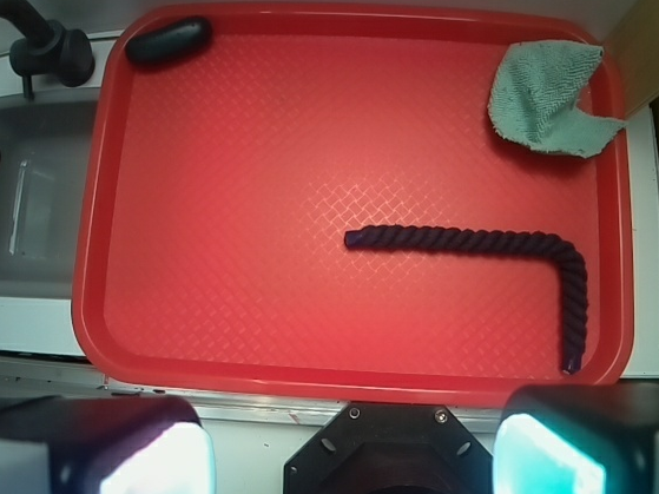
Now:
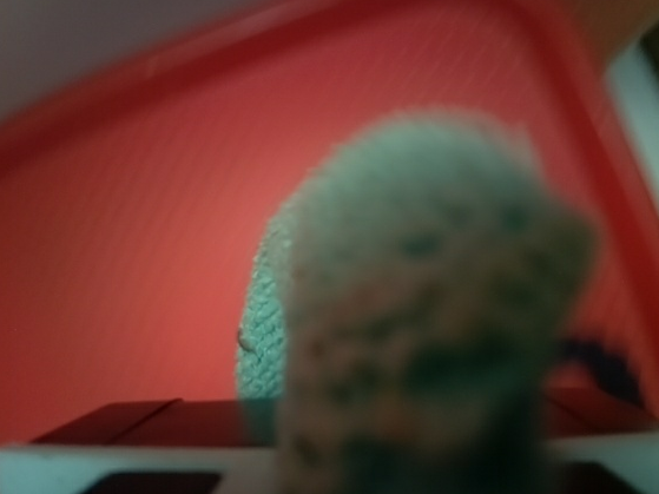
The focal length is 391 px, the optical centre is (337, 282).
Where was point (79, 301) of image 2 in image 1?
[300, 114]
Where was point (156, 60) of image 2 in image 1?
[398, 12]
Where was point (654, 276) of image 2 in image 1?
[617, 223]
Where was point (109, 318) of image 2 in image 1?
[313, 129]
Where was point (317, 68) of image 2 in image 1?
[478, 53]
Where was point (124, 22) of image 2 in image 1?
out of view
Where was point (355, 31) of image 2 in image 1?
[505, 43]
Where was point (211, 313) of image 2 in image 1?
[372, 149]
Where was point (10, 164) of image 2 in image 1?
[289, 27]
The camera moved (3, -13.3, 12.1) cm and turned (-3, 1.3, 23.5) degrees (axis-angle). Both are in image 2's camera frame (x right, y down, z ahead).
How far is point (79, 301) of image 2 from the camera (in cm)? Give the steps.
Match in image 1: (300, 114)
Lens distortion: too large to triangulate
Estimated depth ≈ 17.4 cm
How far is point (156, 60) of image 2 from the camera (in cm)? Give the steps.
Match in image 1: (398, 12)
Lens distortion: too large to triangulate
Estimated depth ≈ 16.8 cm
